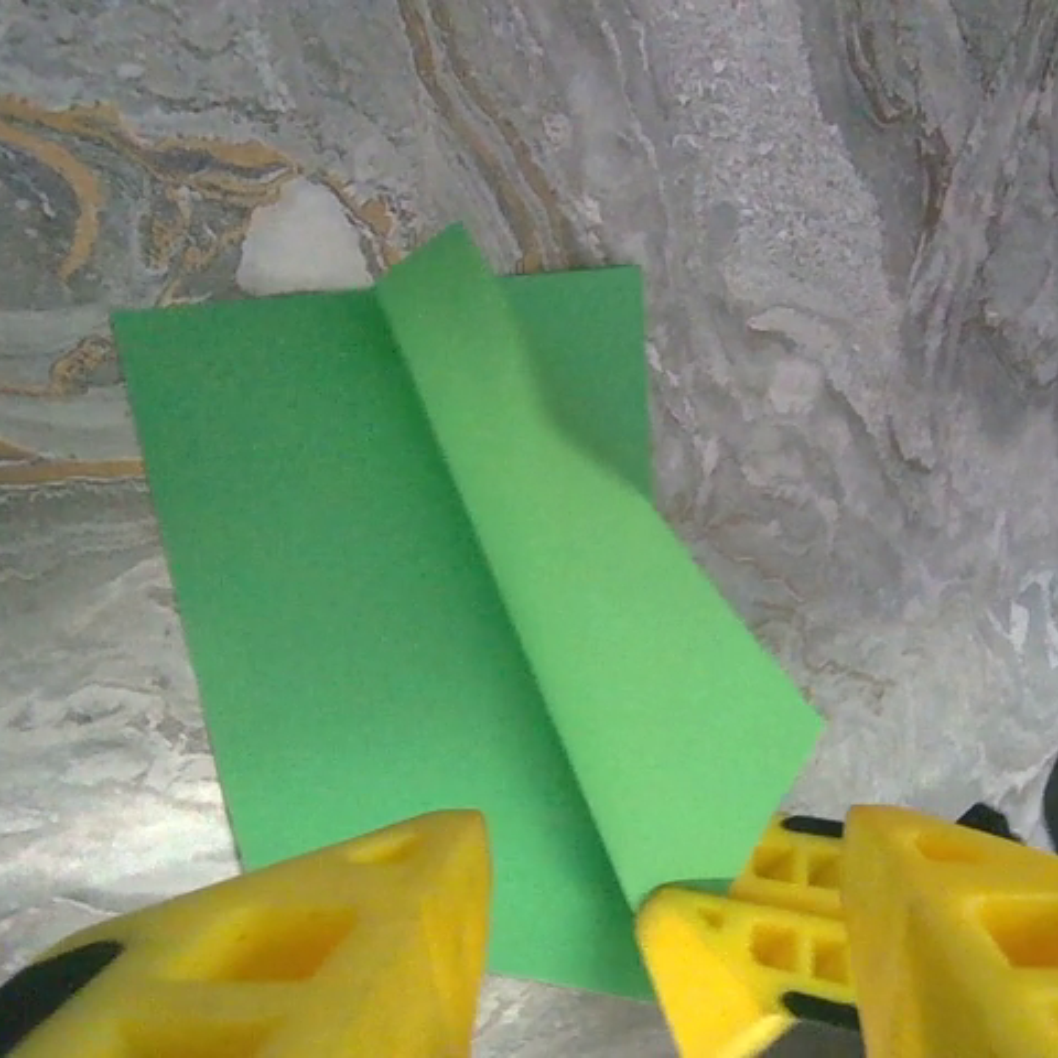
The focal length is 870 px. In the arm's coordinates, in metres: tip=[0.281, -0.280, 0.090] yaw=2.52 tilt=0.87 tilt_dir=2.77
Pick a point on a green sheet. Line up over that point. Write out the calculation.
Green sheet: pixel (446, 607)
Where the gripper would land: (318, 669)
Error right in the image ≈ 0.025 m
Error up in the image ≈ 0.005 m
Image right, in the arm's axes = (cos(yaw), sin(yaw)) = (cos(2.52), sin(2.52)) = (-0.813, 0.582)
Image up, in the arm's axes = (-sin(yaw), cos(yaw)) = (-0.582, -0.813)
Move = error right * image right + error up * image up = 0.025 * (-0.813, 0.582) + 0.005 * (-0.582, -0.813) = (-0.023, 0.010) m
Goal = tip + move = (0.281, -0.280) + (-0.023, 0.010) = (0.258, -0.270) m
Length of the move = sqrt((-0.023)^2 + 0.010^2) = 0.025 m
Lined up to begin with (within 0.02 m)? 0.025 >= 0.02, so no
